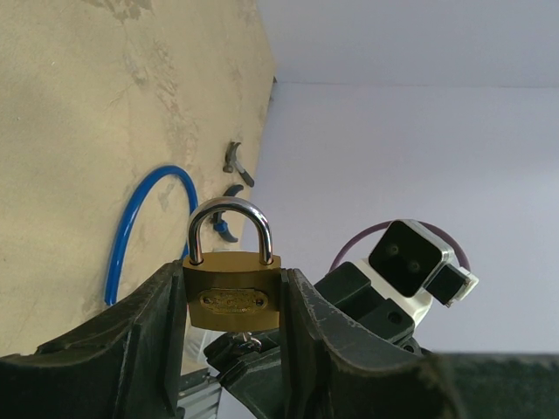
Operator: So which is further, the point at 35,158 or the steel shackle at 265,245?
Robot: the point at 35,158
